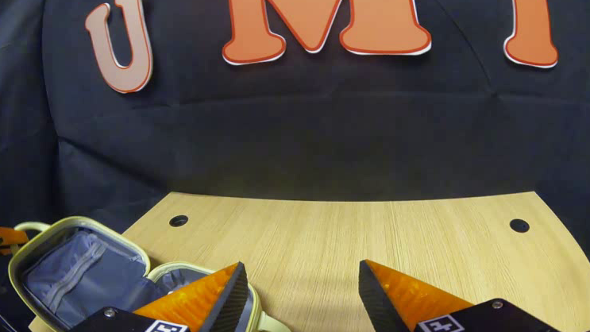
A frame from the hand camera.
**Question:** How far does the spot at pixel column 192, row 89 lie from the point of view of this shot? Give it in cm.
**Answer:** Depth: 48.4cm.

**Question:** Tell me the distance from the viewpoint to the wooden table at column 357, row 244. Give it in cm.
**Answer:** 48.9cm.

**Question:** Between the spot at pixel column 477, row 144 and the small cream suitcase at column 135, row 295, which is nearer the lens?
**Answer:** It looks like the small cream suitcase at column 135, row 295 is nearer.

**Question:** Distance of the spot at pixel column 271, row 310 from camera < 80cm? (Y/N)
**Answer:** Y

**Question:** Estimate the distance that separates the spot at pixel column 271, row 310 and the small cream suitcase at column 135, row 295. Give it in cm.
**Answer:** That's roughly 23.1cm.

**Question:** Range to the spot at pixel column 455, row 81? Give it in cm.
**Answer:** Around 37.6cm.

